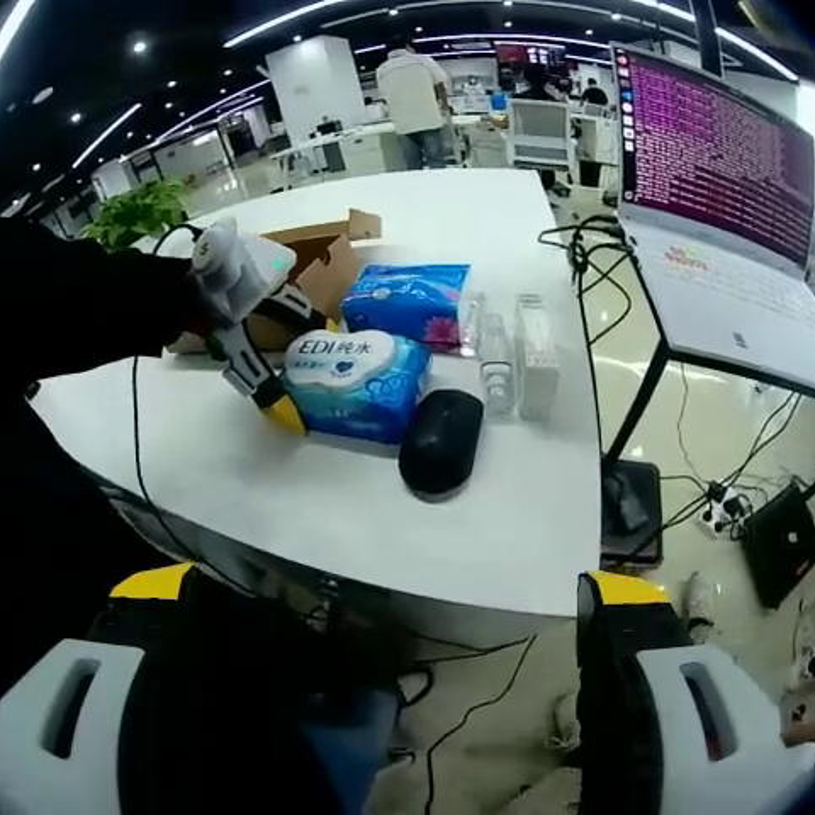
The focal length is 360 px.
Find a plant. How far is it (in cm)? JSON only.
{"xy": [145, 211], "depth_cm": 77.3}
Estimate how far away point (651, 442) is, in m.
0.978
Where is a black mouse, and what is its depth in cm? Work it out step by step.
Location: (437, 459)
Edges: (407, 435), (475, 449)
Size in pixels = √((475 - 407)² + (449 - 435)²) = 69 px
True size ≈ 5.5 cm
Distance from the camera = focal length × true size / size in pixels = 360 × 5.5 / 69 = 28.7 cm
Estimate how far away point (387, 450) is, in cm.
31.9
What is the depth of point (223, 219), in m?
0.222
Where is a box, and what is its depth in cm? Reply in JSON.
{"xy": [326, 270], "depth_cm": 41.7}
